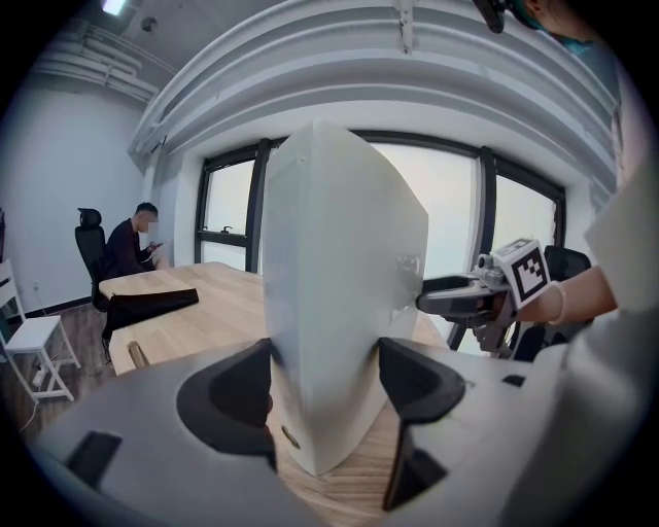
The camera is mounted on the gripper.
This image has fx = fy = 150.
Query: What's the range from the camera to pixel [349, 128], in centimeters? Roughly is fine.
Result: 88 cm
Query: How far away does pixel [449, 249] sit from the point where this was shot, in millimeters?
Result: 880 mm
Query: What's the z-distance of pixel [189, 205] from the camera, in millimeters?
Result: 1318 mm
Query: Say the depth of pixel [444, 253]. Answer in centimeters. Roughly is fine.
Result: 90 cm
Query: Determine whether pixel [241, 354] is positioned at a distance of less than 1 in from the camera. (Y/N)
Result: N
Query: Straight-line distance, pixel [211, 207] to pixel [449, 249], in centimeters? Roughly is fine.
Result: 227 cm
